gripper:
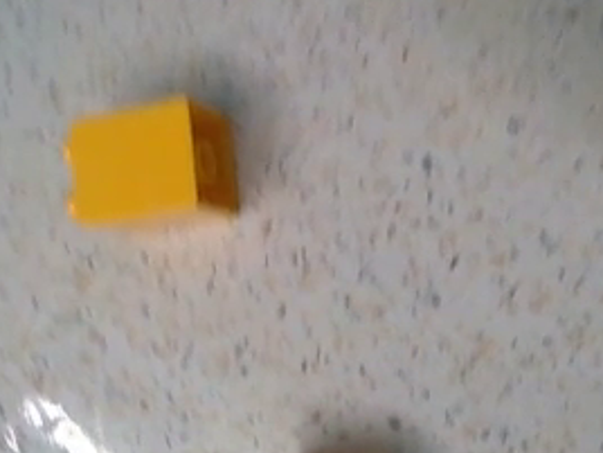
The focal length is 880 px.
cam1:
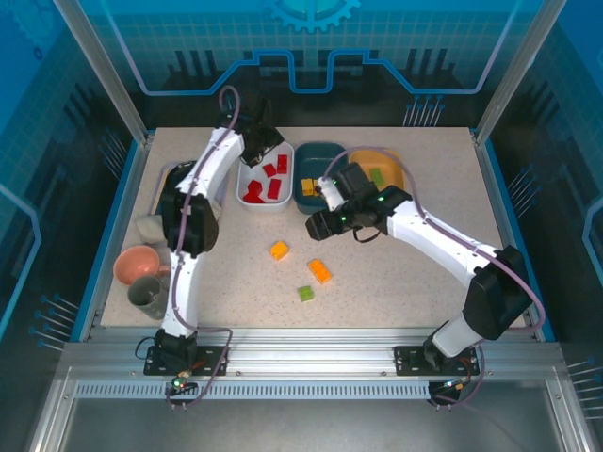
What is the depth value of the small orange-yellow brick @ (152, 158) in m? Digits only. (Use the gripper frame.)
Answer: 0.247
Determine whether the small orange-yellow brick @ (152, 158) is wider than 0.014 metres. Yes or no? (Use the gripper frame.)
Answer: yes
